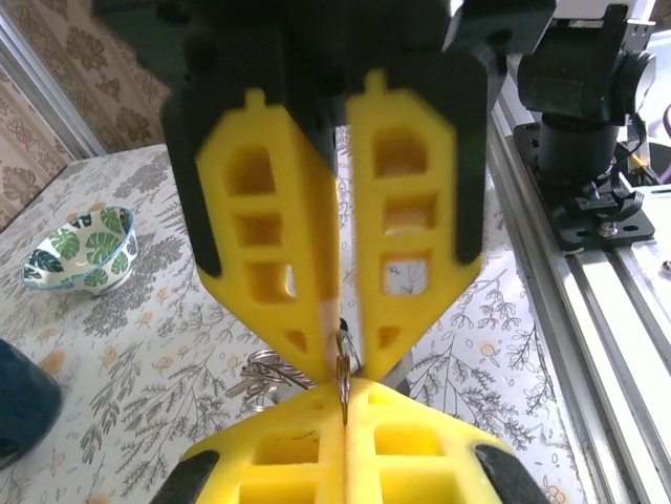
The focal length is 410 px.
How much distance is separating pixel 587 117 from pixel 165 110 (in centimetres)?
33.0

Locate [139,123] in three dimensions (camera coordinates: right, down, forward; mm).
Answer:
(-370, -240, 754)

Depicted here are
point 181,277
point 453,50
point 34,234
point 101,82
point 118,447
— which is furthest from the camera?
point 101,82

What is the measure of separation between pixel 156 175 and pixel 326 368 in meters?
0.619

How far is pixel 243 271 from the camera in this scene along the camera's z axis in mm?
87

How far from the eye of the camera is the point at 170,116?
3.15 inches

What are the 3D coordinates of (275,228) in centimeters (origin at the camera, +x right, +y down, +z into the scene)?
(-1.4, -0.5, 9.2)

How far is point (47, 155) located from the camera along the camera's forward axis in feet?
2.375

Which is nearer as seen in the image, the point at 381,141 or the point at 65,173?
the point at 381,141

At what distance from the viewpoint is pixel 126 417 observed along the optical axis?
1.069 ft

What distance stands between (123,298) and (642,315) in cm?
46.8

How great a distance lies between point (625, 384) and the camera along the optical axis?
254 mm

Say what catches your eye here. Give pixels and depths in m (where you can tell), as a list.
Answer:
- metal rail (587, 284): 0.312 m
- keys (262, 375)
- keyring (342, 370)

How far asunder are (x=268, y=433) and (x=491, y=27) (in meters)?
0.099

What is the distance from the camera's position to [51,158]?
731mm

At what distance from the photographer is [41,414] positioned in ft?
1.073

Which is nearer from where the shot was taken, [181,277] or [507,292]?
[507,292]

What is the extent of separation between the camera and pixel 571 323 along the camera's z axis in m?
0.294
